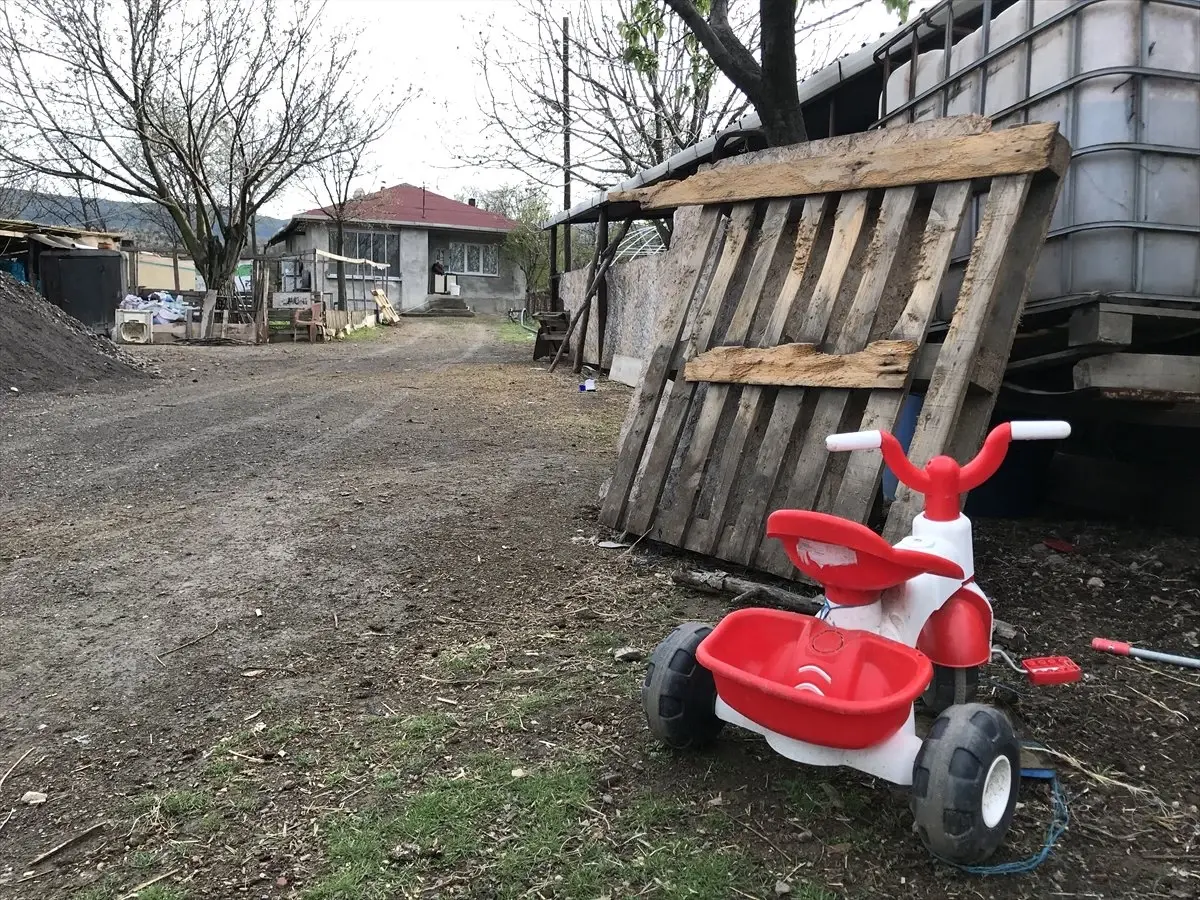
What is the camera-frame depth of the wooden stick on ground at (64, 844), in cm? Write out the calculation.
Edges: (29, 865), (108, 822)
True size across the line of sight: about 22.9 cm
Size in the image = sqrt((108 - 29)^2 + (865 - 822)^2) = 90 px
Focal length: about 870 px
Distance = focal length * true size / size in the image = 870 * 22.9 / 90 = 221.4 cm
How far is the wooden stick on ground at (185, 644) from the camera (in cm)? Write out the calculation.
Edges: (157, 659), (218, 625)
True size across the line of sight: about 27.0 cm
Size in the image = sqrt((218 - 157)^2 + (659 - 625)^2) = 70 px
Distance = focal length * true size / size in the image = 870 * 27.0 / 70 = 335.6 cm
